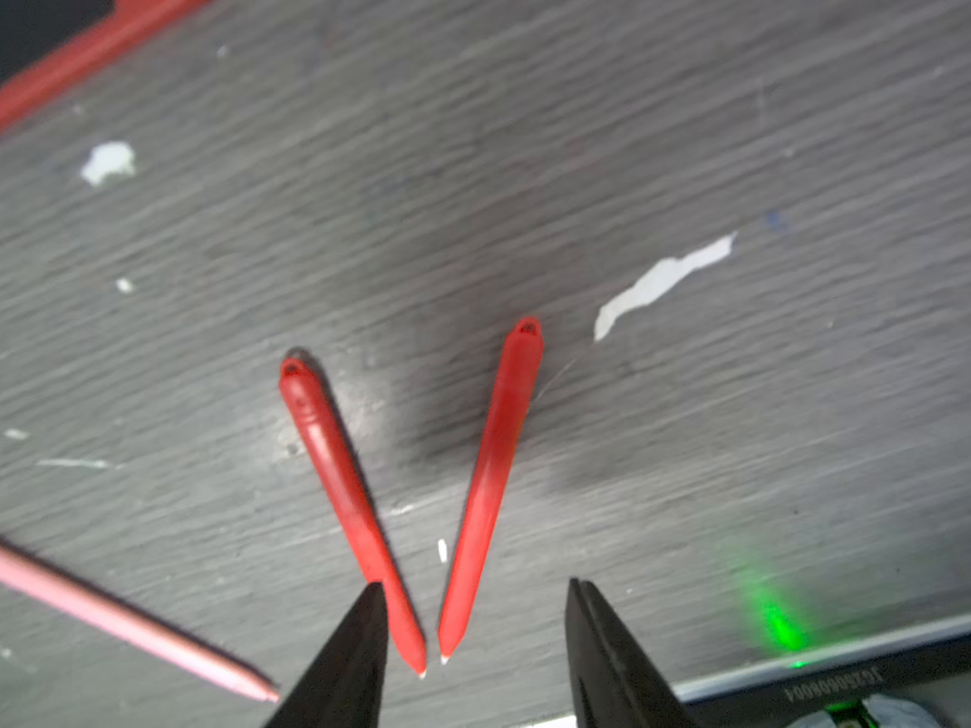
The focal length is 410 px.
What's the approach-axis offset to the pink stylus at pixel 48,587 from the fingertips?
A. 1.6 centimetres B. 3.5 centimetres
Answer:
A
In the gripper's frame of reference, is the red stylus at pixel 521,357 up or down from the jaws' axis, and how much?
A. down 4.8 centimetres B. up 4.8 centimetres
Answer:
B
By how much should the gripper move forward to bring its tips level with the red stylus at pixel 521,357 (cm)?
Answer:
2.0 centimetres.
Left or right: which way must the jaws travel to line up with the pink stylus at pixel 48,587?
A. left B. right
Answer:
A
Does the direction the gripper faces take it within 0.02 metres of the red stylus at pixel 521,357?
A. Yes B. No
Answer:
B
